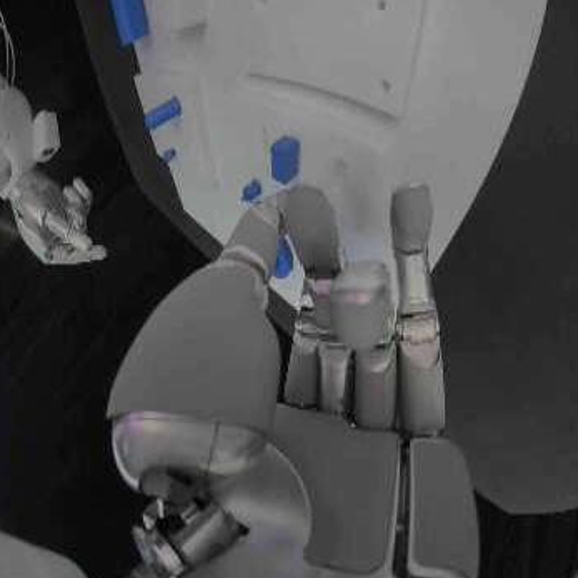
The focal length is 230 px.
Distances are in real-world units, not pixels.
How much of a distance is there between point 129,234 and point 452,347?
1.343 metres

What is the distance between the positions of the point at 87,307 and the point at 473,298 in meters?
1.324

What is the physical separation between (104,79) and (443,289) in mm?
700

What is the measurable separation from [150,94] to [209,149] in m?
0.121

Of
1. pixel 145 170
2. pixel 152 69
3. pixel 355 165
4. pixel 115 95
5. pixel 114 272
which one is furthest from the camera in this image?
pixel 114 272

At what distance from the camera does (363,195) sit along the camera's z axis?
0.437 ft

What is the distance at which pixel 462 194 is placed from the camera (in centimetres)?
9.7

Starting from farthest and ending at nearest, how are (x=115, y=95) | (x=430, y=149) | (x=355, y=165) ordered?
(x=115, y=95)
(x=355, y=165)
(x=430, y=149)

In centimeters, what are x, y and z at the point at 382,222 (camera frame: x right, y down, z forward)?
(6.2, -3.5, 14.0)

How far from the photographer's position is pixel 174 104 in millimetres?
179

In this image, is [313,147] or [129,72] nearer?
[313,147]

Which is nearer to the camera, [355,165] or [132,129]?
[355,165]

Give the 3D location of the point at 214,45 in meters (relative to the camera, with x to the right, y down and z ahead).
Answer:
(-0.058, -0.154, 0.130)

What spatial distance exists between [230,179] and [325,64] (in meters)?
0.159

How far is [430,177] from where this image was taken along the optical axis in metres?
0.104

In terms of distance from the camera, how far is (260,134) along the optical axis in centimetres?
15.8

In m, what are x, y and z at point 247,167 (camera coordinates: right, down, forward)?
(-0.039, -0.092, 0.198)

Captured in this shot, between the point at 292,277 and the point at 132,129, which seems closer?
the point at 292,277

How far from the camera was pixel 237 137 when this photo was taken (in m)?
0.180

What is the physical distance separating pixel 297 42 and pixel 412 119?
70mm

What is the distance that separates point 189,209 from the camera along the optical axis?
0.370 meters

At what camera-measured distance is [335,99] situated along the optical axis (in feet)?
0.361

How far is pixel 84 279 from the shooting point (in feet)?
2.872
